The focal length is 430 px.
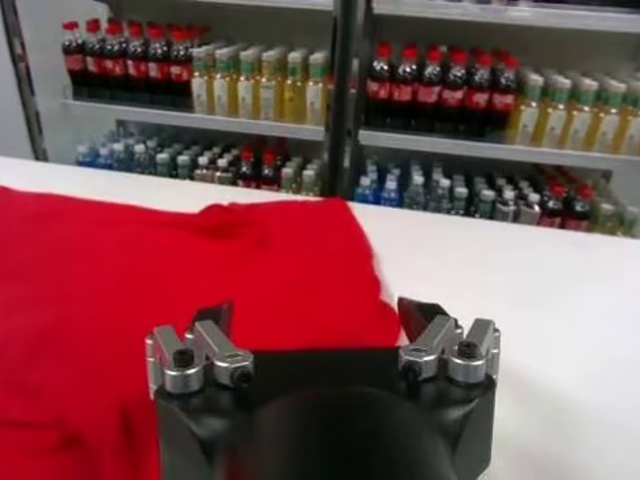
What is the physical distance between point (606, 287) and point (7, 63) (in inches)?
100.11

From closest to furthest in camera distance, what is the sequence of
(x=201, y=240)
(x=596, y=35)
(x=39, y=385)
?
(x=39, y=385) → (x=201, y=240) → (x=596, y=35)

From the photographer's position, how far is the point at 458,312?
36.5 cm

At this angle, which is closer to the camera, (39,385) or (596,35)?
(39,385)

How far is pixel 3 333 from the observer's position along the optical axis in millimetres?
305

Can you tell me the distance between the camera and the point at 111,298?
35.1 cm

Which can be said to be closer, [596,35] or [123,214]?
[123,214]

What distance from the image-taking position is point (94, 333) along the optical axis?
12.27 inches

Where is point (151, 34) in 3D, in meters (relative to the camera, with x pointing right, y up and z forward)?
(-0.512, 0.625, 1.322)

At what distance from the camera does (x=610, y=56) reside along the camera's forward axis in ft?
4.60

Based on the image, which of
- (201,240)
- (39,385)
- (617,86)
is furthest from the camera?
(617,86)

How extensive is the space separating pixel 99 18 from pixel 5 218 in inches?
55.20

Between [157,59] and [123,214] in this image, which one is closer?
[123,214]

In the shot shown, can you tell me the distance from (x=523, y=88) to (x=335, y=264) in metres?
1.07

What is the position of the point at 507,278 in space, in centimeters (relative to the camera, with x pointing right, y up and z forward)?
(18.4, -3.8, 42.0)

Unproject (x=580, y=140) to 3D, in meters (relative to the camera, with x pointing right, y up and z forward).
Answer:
(0.739, 0.282, 1.208)

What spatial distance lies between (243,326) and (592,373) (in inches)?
10.23

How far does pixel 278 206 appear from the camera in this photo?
20.63 inches

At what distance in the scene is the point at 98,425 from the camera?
0.781 feet

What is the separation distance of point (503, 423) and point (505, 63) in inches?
46.59

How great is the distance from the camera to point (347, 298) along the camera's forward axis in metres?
0.37

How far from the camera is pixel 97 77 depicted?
4.528ft

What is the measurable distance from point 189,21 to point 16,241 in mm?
1395
